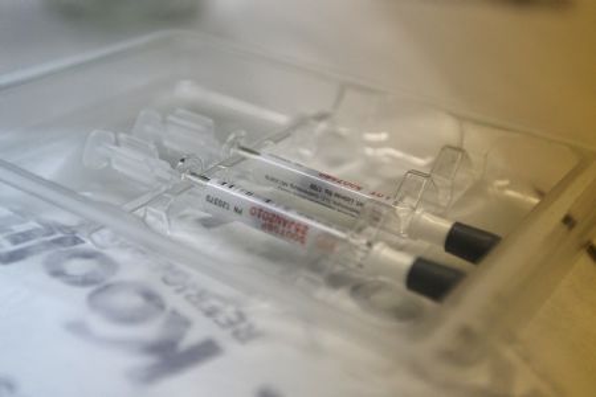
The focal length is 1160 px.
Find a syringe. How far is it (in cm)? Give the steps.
Pixel: (322, 237)
Edge pixels: (182, 176), (452, 285)
Apparent span = √((452 − 182)² + (285 − 176)²) = 291 px
True span ≈ 7.0 cm
Distance = focal length × true span ÷ apparent span = 1160 × 7.0 ÷ 291 = 27.9 cm
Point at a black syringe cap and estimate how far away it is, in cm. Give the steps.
Pixel: (432, 278)
Edge pixels: (408, 277), (458, 281)
Apparent span = √((458 − 408)² + (281 − 277)²) = 50 px
True span ≈ 1.1 cm
Distance = focal length × true span ÷ apparent span = 1160 × 1.1 ÷ 50 = 25.5 cm
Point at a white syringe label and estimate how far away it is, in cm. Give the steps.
Pixel: (314, 185)
Edge pixels: (254, 164), (390, 203)
Apparent span = √((390 − 254)² + (203 − 164)²) = 141 px
True span ≈ 3.8 cm
Distance = focal length × true span ÷ apparent span = 1160 × 3.8 ÷ 141 = 31.3 cm
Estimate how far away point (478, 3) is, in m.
0.356
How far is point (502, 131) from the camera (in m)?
0.346
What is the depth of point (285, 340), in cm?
25.7
